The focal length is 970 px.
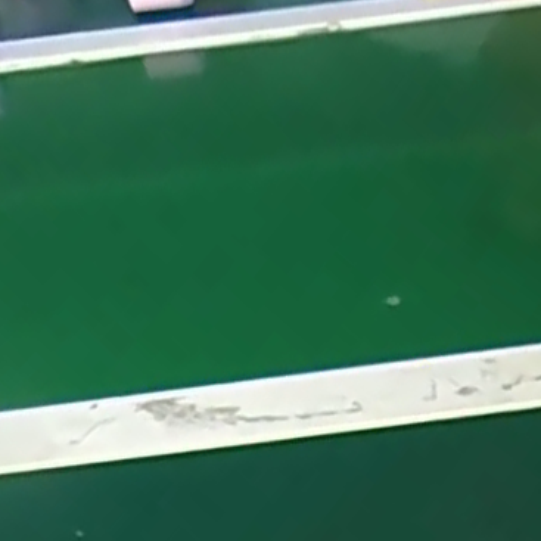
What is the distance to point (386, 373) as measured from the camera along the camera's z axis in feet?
1.583

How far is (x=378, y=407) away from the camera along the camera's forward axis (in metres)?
0.469

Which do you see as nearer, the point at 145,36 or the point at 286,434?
the point at 286,434

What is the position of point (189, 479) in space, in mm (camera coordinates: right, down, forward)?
(-39, 102, 475)

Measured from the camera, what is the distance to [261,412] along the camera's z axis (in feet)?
1.562

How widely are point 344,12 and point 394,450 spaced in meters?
0.477

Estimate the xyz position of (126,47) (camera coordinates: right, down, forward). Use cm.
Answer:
(-12.3, -18.9, 83.5)

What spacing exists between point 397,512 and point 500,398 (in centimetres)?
7.4

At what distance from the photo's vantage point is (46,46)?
2.744ft

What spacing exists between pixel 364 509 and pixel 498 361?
98 mm

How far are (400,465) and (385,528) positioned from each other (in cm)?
3.2

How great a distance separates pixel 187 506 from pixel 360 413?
0.313 ft

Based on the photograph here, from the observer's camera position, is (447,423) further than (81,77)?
No

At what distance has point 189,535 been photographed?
47.5 centimetres

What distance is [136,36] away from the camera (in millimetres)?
838

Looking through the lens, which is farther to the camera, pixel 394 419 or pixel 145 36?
pixel 145 36

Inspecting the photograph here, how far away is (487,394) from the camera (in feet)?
1.522

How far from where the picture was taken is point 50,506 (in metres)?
0.469

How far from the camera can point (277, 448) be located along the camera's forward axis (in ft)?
1.546

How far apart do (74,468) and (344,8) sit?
0.512m

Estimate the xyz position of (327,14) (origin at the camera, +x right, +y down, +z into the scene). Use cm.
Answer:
(4.9, -21.9, 82.9)
